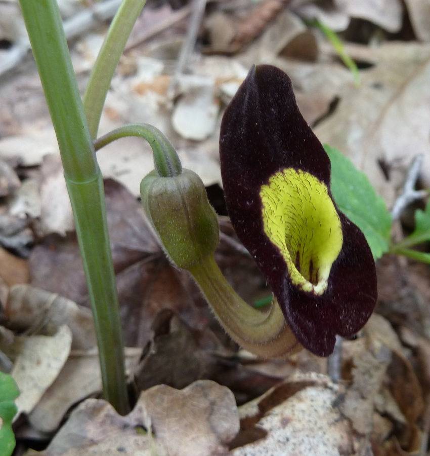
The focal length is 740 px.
Measured from the camera, the green leaflet at <360, 202> is 130 millimetres away.
The z-distance from the camera to the yellow throat of flower is 98 millimetres.
From the camera, the spot at <211, 151> is more distant than the spot at <373, 377> by 44 millimetres.
The distance from the camera to the spot at <14, 119> is 168 millimetres.
From the viewpoint of this photo, the spot at <17, 250> is 131 millimetres away.
The real-world distance between the yellow throat of flower at <302, 226> and the green leaflet at <360, 202> is approximately 36 millimetres.
